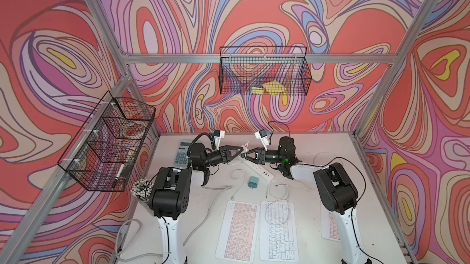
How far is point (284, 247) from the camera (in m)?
0.831
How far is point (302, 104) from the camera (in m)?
1.133
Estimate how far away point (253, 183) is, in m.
0.997
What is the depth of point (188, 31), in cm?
85.5
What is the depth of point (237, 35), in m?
0.869
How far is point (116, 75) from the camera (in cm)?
90.8
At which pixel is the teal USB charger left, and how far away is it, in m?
(253, 182), 0.999 m
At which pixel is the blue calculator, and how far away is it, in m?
(183, 146), 1.144 m
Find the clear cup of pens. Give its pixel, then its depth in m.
(141, 189), 0.786 m
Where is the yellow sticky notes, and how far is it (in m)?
(272, 87), 0.933 m
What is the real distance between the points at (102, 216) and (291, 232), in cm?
75.2
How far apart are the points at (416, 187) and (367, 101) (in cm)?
49.8
